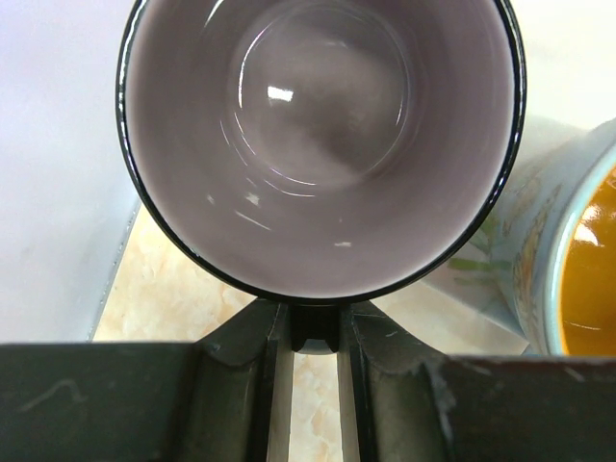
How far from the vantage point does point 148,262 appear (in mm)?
245

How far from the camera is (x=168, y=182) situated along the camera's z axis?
9.5 cm

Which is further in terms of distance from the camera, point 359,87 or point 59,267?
point 59,267

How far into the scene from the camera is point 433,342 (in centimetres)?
19.0

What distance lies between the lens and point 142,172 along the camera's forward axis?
88 millimetres

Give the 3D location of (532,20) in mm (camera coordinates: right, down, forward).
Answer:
(98, -94, 166)

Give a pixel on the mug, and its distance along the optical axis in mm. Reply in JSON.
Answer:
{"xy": [318, 135], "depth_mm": 132}

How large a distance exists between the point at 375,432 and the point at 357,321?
0.037 metres

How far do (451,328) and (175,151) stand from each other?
0.153 meters

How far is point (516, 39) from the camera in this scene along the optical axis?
7.8 centimetres

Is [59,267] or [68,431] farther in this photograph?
[59,267]

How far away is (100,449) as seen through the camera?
1.14 inches

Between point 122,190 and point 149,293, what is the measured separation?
6.9cm

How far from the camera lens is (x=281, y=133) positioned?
0.133 m

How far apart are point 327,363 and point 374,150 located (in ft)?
0.421

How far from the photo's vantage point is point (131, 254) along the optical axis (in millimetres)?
249

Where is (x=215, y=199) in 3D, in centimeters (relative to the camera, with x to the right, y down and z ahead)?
(-2.9, -0.9, 11.0)
